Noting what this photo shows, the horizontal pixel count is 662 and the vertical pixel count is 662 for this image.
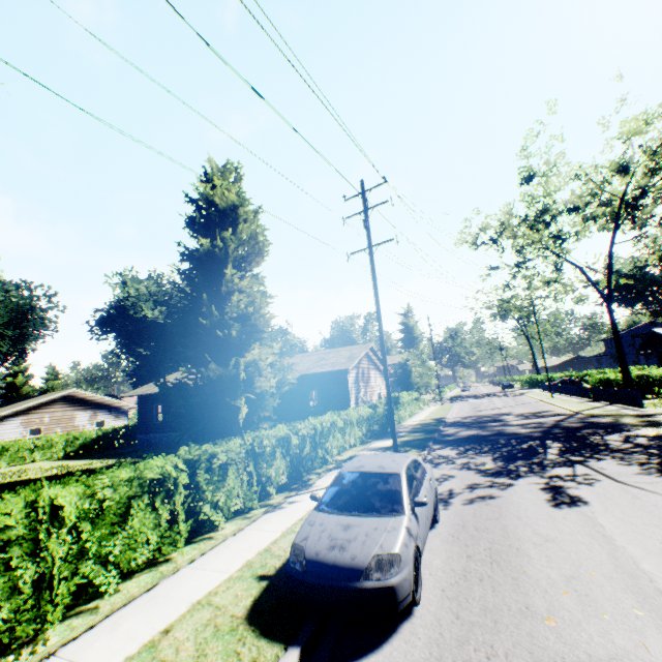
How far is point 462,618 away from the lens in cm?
446

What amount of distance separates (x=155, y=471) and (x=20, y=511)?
2273 mm

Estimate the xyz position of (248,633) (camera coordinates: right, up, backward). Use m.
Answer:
(-1.10, -4.04, -4.42)

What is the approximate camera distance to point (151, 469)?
291 inches

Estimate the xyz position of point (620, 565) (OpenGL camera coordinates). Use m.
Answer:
(4.61, -3.74, -5.28)

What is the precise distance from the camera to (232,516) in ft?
30.4

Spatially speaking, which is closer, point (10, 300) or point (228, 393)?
point (228, 393)

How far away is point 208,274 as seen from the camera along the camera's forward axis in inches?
881

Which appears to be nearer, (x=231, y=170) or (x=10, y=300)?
(x=231, y=170)

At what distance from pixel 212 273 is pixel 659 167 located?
31.8 metres

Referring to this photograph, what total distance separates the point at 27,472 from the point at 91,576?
74.0ft

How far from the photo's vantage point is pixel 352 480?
6.39 metres

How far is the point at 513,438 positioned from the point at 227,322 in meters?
17.1

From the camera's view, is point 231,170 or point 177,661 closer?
point 177,661

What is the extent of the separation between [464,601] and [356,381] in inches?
746

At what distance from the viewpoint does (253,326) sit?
865 inches

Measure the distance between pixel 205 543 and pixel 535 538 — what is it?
7032 mm

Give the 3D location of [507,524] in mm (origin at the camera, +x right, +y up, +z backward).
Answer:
(3773, -4150, -7082)

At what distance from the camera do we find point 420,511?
588 cm

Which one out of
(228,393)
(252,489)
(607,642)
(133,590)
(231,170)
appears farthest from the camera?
(231,170)

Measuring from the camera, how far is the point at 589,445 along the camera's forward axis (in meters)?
13.4

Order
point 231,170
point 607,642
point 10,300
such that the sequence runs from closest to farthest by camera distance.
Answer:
point 607,642
point 231,170
point 10,300

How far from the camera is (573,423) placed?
19016mm
